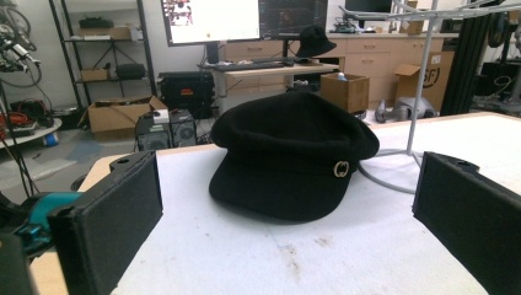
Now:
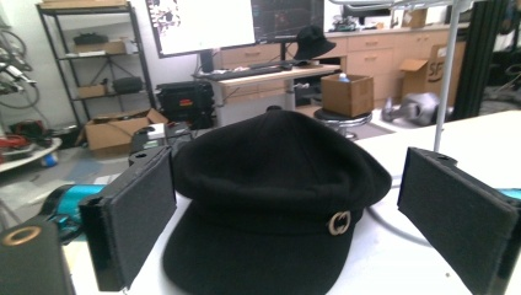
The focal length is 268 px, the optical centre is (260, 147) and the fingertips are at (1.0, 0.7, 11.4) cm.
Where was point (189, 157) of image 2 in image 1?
[233, 118]
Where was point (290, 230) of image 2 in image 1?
[307, 170]
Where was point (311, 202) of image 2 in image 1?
[323, 150]
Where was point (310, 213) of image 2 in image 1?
[322, 158]
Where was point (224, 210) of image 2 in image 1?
[259, 154]
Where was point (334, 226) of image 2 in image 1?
[337, 171]
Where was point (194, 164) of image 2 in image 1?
[238, 123]
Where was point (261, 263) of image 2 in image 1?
[286, 189]
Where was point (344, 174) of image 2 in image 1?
[345, 136]
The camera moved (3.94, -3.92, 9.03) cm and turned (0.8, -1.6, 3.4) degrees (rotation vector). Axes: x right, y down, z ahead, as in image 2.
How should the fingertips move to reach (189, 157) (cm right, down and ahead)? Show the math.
Match in image 1: (233, 118)
Lens distortion: small
Without the rotation = (233, 118) rotated by (-0.8, 1.6, -3.4) degrees = (239, 123)
Parallax in x = 239 - 189 = 50 px
Pixels from centre = 239 - 260 = -21 px
Depth = (focal length * move right - pixels from centre * move ahead) / parallax = (268 * 3.94 - (-21) * 9.03) / 50 = (1055.92 - (-189.63)) / 50 = 1245.55 / 50 = 24.9 cm
Right of the camera = (x - centre x) * depth / focal length = (189 - 260) * 24.9 / 268 = -6.6 cm
Down from the camera = (y - centre y) * depth / focal length = (157 - 147) * 24.9 / 268 = 0.9 cm
From the fingertips = (right, down, depth) - fingertips = (-6.6, 0.9, 24.9) - (1.0, 0.7, 11.4) = (-7.6, 0.2, 13.5) cm
Would the fingertips close on that exact spot? no
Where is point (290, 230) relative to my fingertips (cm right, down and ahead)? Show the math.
Match in image 1: (307, 170)
Lens distortion: small
Without the rotation = (307, 170) rotated by (-0.8, 1.6, -3.4) degrees = (316, 171)
Parallax in y = 171 - 230 = -59 px
Pixels from centre = 171 - 147 = 24 px
Depth = (focal length * move down - pixels from centre * move ahead) / parallax = (268 * (-3.92) - 24 * 9.03) / (-59) = (-1050.56 - 216.72) / (-59) = -1267.28 / (-59) = 21.5 cm
Right of the camera = (x - centre x) * depth / focal length = (290 - 260) * 21.5 / 268 = 2.4 cm
Down from the camera = (y - centre y) * depth / focal length = (230 - 147) * 21.5 / 268 = 6.7 cm
From the fingertips = (right, down, depth) - fingertips = (2.4, 6.7, 21.5) - (1.0, 0.7, 11.4) = (1.4, 6.0, 10.1) cm
Would the fingertips close on that exact spot? no
